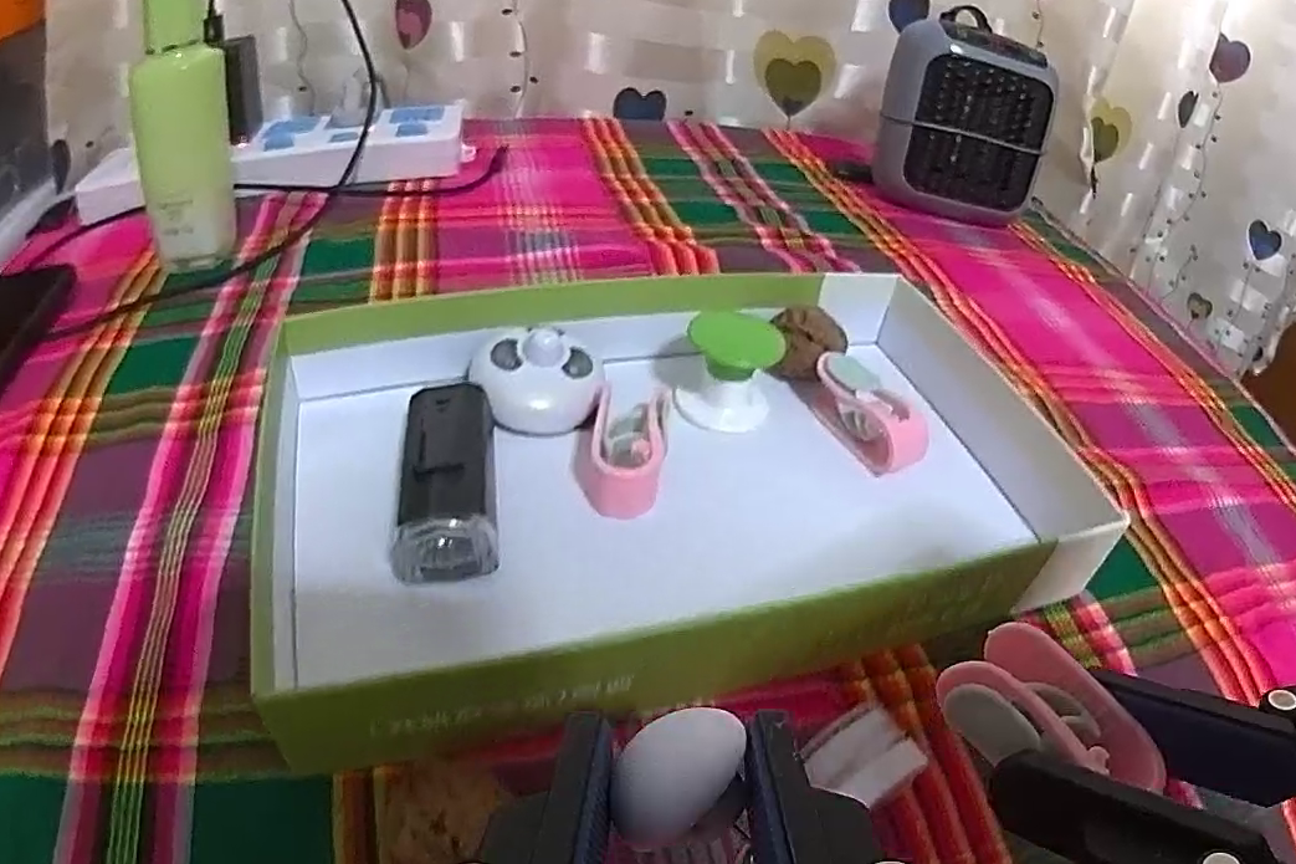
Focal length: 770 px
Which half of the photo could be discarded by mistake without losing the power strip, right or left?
right

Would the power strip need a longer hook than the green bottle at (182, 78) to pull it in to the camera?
yes

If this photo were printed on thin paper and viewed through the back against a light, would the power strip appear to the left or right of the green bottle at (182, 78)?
left

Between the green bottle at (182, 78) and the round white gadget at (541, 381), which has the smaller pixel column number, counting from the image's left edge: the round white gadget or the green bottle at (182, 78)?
the green bottle

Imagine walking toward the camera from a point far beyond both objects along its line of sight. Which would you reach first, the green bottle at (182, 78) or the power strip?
the power strip

